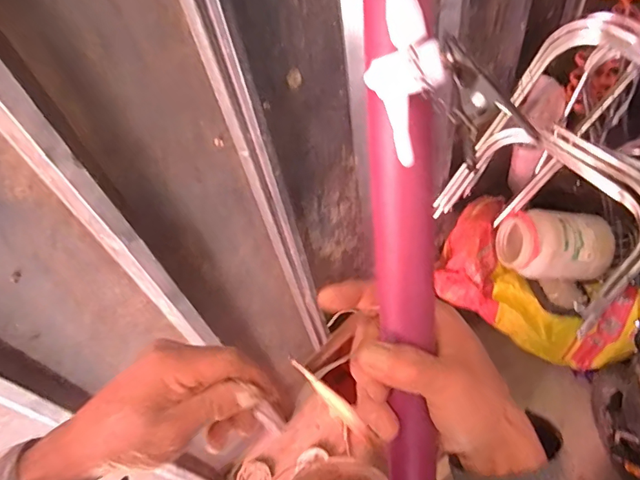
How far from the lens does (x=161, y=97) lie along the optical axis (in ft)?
2.063

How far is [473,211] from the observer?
4.405 ft

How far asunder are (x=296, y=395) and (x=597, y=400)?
2.947 ft

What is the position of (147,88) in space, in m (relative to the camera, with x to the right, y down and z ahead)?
(-0.202, -0.181, 0.610)

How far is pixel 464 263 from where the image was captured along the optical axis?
4.005ft

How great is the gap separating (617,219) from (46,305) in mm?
1371

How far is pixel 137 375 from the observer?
32.5 cm

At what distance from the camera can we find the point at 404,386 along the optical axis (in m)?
0.261

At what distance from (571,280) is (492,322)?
237 millimetres

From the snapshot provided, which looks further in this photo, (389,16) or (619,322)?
(619,322)

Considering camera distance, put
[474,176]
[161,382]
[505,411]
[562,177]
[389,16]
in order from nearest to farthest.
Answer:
[389,16]
[505,411]
[161,382]
[474,176]
[562,177]

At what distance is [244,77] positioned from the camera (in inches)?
26.06

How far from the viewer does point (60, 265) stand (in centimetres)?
67.4

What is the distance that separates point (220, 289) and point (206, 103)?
15.37 inches

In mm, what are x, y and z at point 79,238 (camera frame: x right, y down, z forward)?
(-310, 0, 669)

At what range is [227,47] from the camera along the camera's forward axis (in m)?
0.625

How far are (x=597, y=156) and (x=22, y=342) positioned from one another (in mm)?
1233

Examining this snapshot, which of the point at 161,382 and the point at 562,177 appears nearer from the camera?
the point at 161,382

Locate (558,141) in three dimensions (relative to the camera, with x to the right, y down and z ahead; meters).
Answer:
(0.627, -0.257, 1.174)

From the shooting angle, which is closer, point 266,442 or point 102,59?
point 102,59

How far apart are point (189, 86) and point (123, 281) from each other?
310 mm

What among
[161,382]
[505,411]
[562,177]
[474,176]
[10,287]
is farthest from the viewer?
[562,177]

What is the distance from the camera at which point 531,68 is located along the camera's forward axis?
1149 mm
